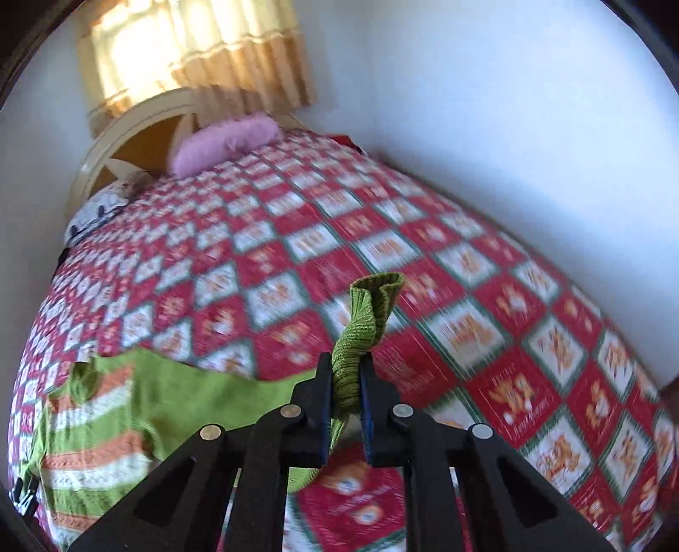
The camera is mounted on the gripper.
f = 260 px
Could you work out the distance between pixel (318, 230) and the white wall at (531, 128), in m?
1.010 m
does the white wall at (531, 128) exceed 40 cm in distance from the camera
yes
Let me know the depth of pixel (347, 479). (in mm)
188 mm
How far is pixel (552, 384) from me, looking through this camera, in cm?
20.9 cm
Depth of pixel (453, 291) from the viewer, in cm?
33.5 cm
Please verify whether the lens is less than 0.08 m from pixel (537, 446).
no
